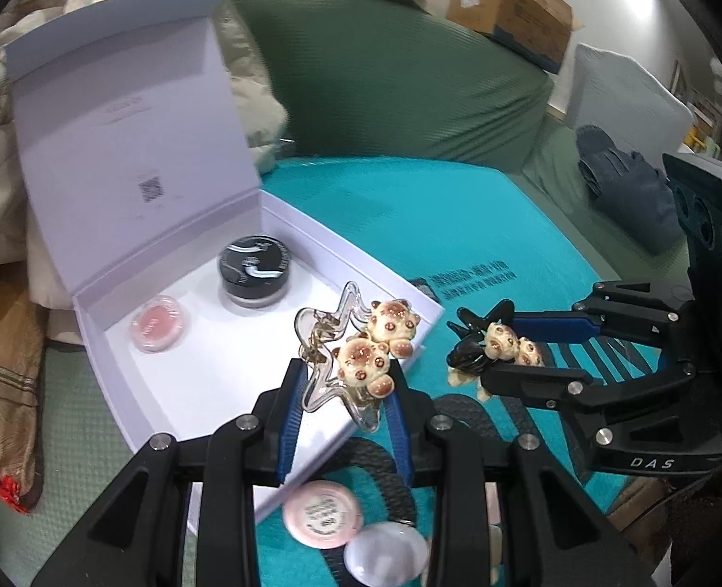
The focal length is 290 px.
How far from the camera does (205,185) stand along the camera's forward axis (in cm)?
23.5

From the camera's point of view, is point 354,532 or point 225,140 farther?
point 225,140

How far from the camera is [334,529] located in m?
0.137

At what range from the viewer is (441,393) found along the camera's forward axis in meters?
0.238

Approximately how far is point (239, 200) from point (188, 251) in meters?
0.072

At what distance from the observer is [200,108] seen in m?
0.208

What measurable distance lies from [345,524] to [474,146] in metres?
0.742

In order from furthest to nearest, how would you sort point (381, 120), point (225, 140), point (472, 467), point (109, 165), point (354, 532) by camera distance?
point (381, 120)
point (225, 140)
point (109, 165)
point (354, 532)
point (472, 467)

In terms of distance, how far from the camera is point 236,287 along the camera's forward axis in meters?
0.230

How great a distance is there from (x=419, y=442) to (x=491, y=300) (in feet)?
0.956

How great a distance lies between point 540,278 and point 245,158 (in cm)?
41.6

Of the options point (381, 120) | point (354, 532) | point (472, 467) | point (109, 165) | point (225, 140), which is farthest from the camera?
point (381, 120)

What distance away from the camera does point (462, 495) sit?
0.048 meters

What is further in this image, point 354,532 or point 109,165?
point 109,165

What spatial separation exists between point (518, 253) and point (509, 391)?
356 mm

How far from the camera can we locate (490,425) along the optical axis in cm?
22.6

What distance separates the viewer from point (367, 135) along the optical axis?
19.65 inches

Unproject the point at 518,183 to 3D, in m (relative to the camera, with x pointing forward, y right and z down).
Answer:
(0.657, 0.419, -0.286)

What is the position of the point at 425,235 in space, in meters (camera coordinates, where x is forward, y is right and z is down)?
(0.376, 0.085, -0.075)

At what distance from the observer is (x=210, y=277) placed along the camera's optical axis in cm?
26.4

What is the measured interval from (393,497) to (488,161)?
75.5 centimetres

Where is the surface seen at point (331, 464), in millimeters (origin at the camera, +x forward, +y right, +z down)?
(184, -19, 122)

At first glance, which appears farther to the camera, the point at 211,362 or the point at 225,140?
the point at 225,140
